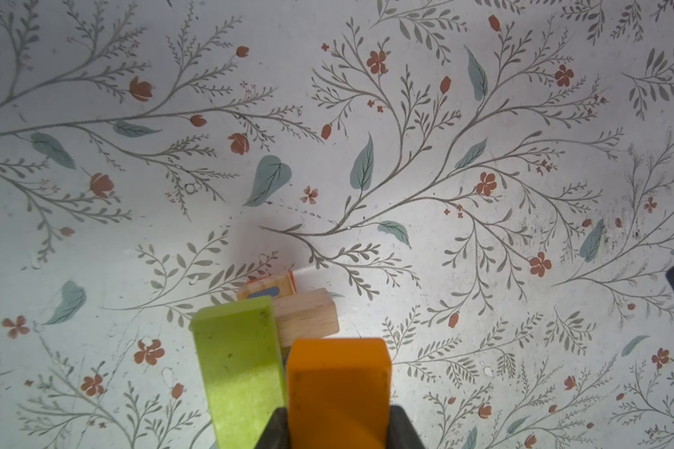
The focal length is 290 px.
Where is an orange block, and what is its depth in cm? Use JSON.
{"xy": [337, 370], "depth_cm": 7.7}
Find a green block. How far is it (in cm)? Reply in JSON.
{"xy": [233, 329], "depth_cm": 11.2}
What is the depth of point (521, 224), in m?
0.22
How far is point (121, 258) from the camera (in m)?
0.17
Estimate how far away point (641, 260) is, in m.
0.24
